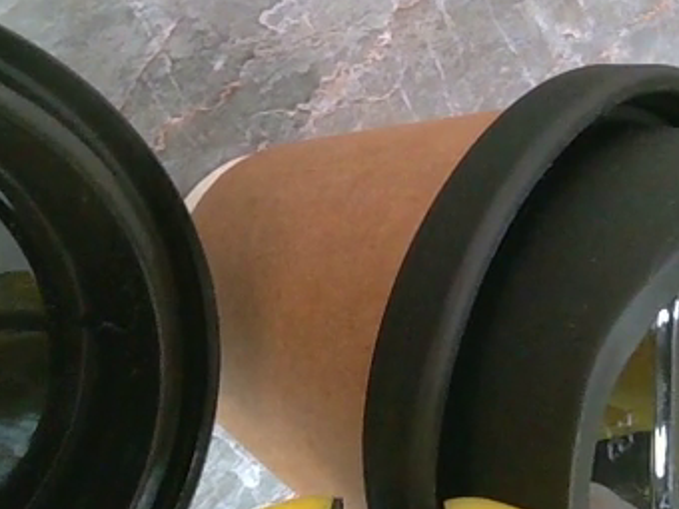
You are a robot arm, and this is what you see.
Would you say point <370, 444> sits under 5 cm away from the camera? Answer yes or no. no
Could you estimate how far point <116, 126> is from the camera (cm)? ~9.5 cm
Find the real distance, not the image one, between point <338, 442> and point <116, 126>. Use cm. ~4.9 cm
Tell me how far it is between point <460, 108> and point <108, 82>. Use cm. ~9.9 cm
Along the optical axis, what's the offset from point <22, 108> to point <108, 82> (cm)? ~6.3 cm
